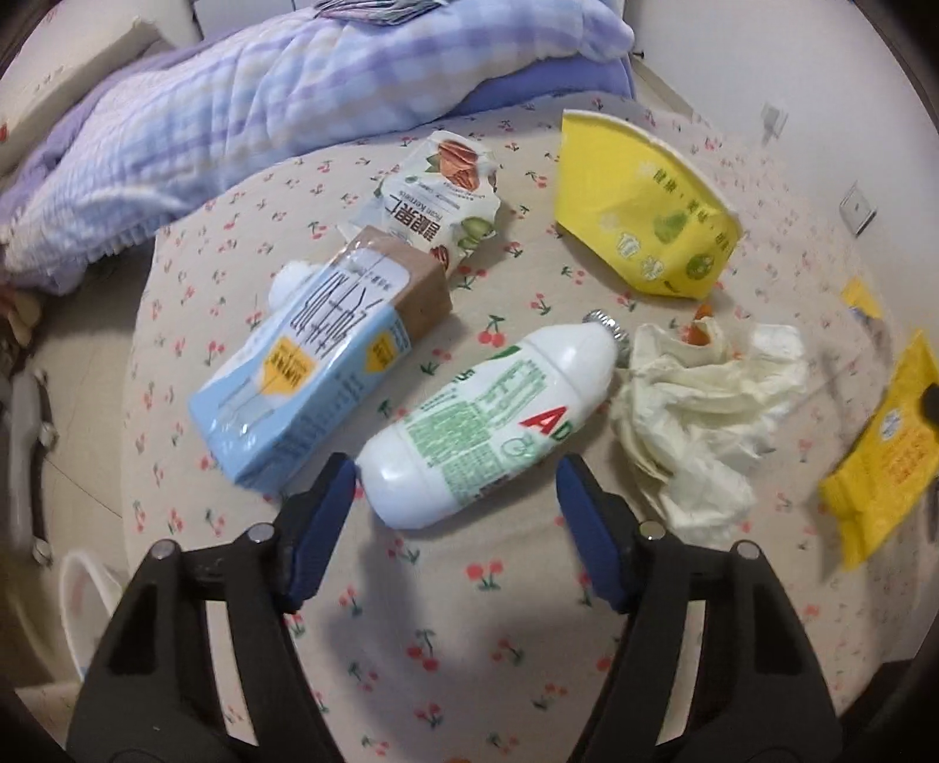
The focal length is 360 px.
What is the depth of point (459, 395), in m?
0.133
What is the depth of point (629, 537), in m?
0.071
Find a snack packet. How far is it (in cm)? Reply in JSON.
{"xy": [441, 202], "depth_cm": 17.6}
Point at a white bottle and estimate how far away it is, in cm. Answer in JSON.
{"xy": [497, 419], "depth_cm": 12.5}
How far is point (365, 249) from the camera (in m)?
0.146
